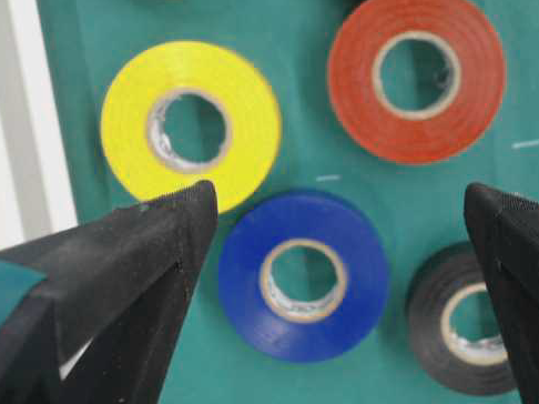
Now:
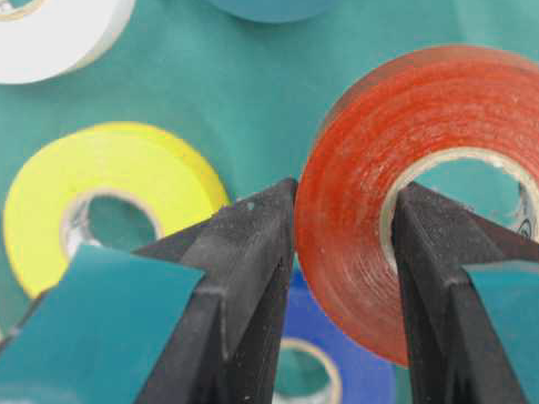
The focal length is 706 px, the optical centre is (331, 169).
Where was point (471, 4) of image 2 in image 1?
[496, 9]
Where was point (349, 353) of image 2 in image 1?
[355, 255]
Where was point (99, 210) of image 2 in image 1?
[177, 108]
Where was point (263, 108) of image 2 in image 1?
[325, 55]
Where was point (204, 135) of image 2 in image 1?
[274, 67]
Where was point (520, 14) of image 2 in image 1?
[530, 24]
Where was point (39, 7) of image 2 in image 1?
out of view
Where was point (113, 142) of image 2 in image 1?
[211, 52]
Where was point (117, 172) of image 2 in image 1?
[207, 76]
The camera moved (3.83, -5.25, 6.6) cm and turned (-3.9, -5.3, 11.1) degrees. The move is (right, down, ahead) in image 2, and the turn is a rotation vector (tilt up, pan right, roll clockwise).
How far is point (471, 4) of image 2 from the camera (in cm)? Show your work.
Same point in image 1: (496, 9)
Lens distortion: small
With the camera's turn undone = (496, 9) rotated by (3.9, 5.3, -11.1) degrees = (530, -84)
Parallax in y = -84 - 4 = -88 px
Pixels from centre = -84 - 169 = -253 px
Depth = (focal length * move down - pixels from centre * move ahead) / parallax = (706 * (-5.25) - (-253) * 6.6) / (-88) = (-3706.5 - (-1669.8)) / (-88) = -2036.7 / (-88) = 23.1 cm
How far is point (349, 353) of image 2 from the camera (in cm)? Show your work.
Same point in image 1: (355, 255)
Lens distortion: small
With the camera's turn undone = (355, 255) rotated by (3.9, 5.3, -11.1) degrees = (432, 195)
Parallax in y = 195 - 353 = -158 px
Pixels from centre = 195 - 169 = 26 px
Depth = (focal length * move down - pixels from centre * move ahead) / parallax = (706 * (-5.25) - 26 * 6.6) / (-158) = (-3706.5 - 171.6) / (-158) = -3878.1 / (-158) = 24.5 cm
